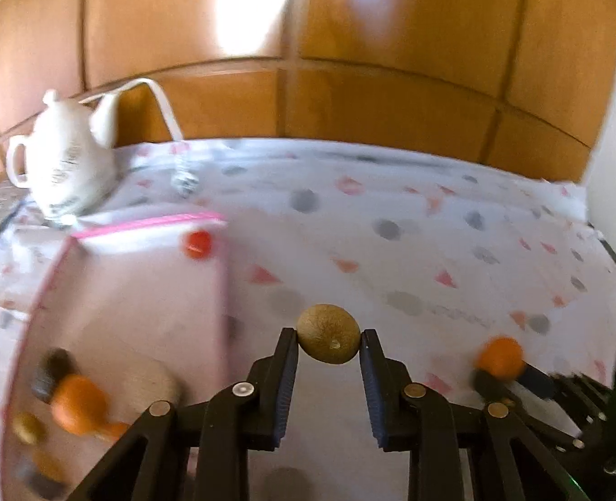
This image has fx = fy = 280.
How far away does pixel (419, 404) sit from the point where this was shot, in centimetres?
Pixel (419, 404) sits about 6.7 centimetres away.
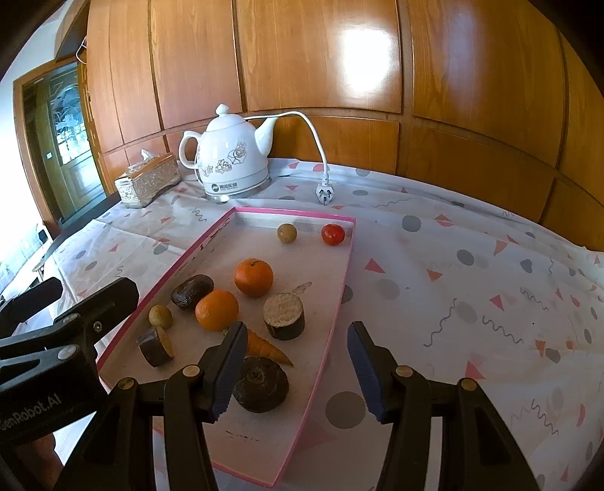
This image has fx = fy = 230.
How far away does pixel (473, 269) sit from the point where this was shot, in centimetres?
Pixel (473, 269) sits about 25.5 centimetres away.
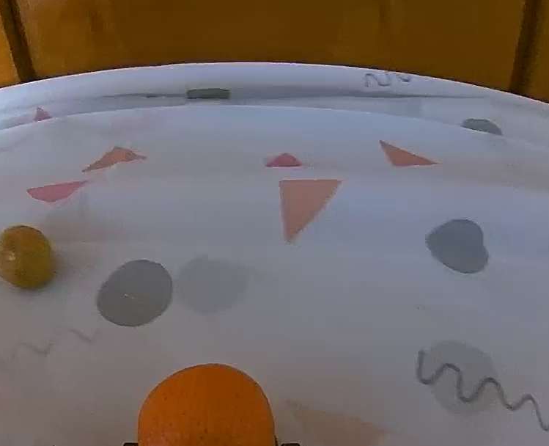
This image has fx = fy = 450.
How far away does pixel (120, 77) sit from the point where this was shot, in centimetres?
Pixel (120, 77) sits about 29.5 centimetres away.
